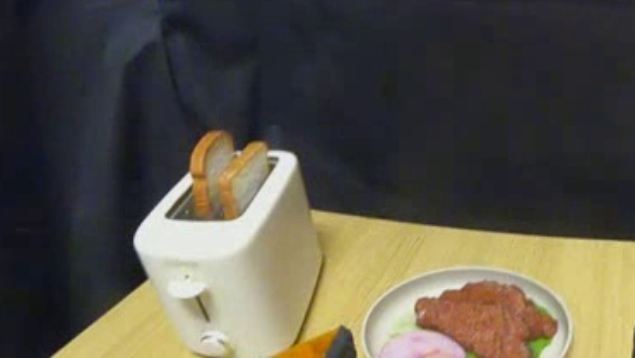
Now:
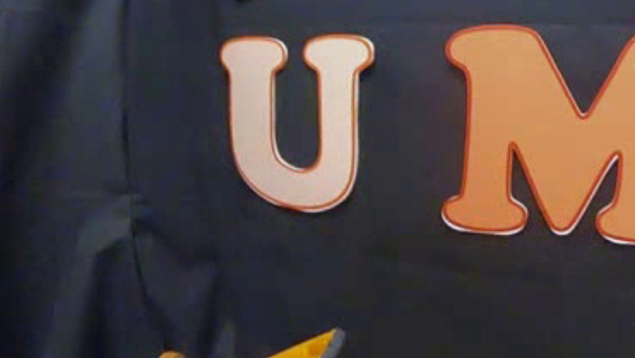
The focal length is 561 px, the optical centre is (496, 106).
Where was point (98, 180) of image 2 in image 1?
out of view
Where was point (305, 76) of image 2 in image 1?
out of view
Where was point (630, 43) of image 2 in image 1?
out of view
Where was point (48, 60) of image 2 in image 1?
out of view
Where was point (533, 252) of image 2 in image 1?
out of view
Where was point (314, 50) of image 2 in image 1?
out of view
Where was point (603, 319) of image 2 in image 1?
out of view
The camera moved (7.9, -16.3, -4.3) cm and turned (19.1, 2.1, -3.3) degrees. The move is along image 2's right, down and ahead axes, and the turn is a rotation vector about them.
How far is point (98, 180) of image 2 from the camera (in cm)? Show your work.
In image 1: out of view, so can't triangulate
Depth ≈ 82.8 cm
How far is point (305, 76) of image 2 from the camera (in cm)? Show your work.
In image 1: out of view, so can't triangulate
Depth ≈ 81.4 cm
